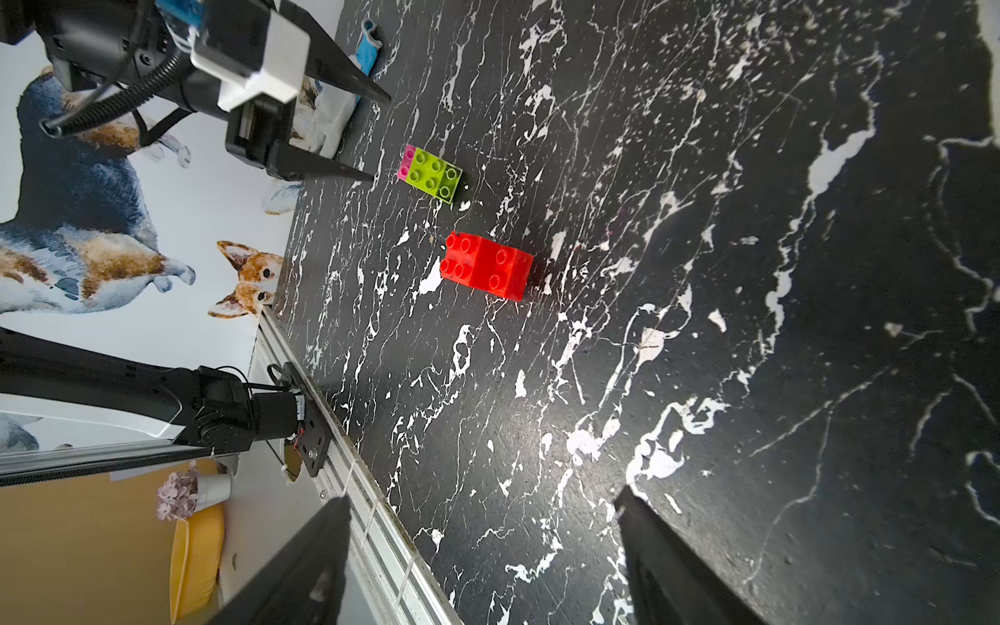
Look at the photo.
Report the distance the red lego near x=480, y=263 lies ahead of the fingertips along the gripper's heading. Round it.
Close to 6 inches.
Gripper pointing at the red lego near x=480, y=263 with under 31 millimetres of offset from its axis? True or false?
true
